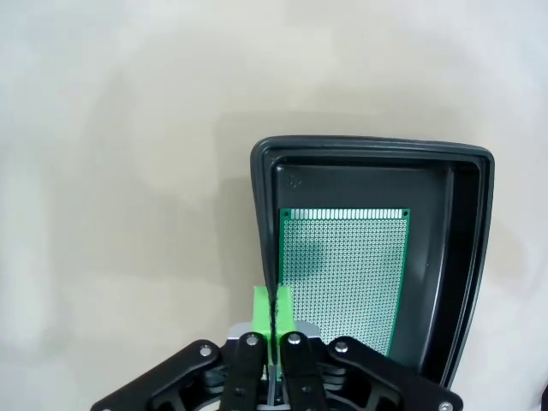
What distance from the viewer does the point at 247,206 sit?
0.171m

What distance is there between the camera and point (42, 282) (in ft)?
0.547

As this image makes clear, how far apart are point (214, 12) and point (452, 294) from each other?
0.717 ft

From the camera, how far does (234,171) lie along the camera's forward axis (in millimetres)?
167

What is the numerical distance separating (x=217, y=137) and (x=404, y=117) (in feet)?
0.366

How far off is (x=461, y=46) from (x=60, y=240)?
0.296m

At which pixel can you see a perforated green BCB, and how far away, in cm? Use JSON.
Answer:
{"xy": [342, 274], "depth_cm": 16.8}

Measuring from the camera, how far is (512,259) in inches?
7.76

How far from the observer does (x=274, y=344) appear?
0.118 m

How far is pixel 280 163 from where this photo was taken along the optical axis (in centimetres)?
15.0

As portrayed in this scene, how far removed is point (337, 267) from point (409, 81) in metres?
0.121

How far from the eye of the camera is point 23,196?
15.6cm

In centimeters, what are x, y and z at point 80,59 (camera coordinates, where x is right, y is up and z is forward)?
(-11.8, 9.2, 14.7)

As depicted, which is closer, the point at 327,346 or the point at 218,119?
the point at 327,346

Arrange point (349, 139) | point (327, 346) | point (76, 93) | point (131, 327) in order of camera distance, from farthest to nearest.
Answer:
point (131, 327) > point (76, 93) > point (349, 139) > point (327, 346)

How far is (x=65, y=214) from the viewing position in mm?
162

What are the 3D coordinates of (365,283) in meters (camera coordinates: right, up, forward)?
(0.052, -0.043, 0.170)
